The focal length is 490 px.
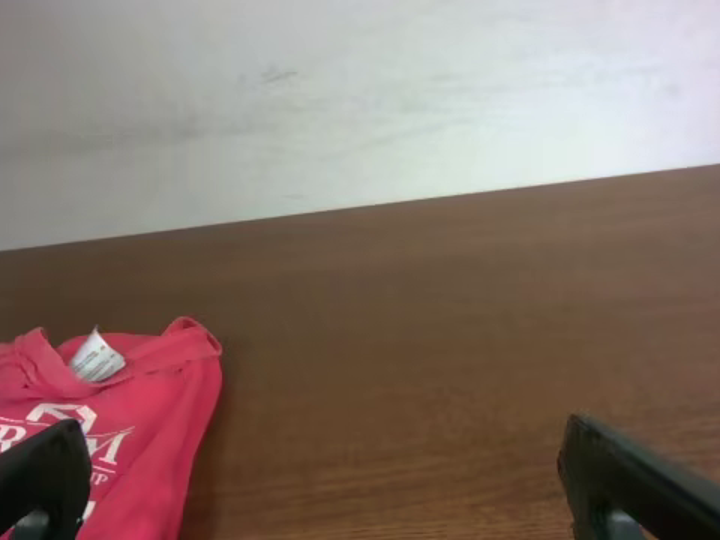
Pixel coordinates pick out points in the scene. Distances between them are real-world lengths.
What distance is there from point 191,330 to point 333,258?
19.9 centimetres

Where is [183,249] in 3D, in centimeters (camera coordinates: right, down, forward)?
(-20.8, -2.4, 56.3)

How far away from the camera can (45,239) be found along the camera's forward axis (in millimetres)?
607

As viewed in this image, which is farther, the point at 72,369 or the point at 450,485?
the point at 72,369

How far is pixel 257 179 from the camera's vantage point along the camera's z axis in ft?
1.95

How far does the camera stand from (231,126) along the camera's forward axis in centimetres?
56.0

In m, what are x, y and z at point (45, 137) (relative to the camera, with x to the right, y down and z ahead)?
(-0.370, -0.156, 0.546)

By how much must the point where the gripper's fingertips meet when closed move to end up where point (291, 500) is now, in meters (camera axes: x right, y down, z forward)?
(-0.032, 0.097, 0.178)

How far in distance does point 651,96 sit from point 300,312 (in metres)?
0.48

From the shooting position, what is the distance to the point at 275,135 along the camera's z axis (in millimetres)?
569

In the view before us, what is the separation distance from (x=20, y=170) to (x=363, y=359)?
49.4cm

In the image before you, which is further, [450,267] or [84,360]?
[450,267]

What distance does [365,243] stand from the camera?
21.00 inches

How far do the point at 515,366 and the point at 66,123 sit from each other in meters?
0.54

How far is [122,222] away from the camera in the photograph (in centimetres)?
60.5

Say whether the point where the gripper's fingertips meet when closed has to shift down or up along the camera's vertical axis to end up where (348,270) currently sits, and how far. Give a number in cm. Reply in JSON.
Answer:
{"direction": "up", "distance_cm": 3.3}

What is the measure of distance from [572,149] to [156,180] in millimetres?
510

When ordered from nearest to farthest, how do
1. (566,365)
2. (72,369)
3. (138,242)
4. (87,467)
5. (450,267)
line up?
1. (87,467)
2. (72,369)
3. (566,365)
4. (450,267)
5. (138,242)

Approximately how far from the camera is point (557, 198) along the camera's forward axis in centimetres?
59.1

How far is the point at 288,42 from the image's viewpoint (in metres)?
0.52

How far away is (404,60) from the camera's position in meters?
0.54

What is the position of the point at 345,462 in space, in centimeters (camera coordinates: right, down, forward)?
(-0.9, 11.6, 29.3)

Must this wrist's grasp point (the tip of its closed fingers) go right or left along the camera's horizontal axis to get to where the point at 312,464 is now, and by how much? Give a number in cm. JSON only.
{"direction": "left", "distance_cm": 2.2}

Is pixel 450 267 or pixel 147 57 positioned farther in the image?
pixel 147 57

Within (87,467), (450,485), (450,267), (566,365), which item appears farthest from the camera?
(450,267)

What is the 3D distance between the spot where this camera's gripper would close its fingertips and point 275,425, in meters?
0.24

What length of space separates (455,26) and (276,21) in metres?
0.19
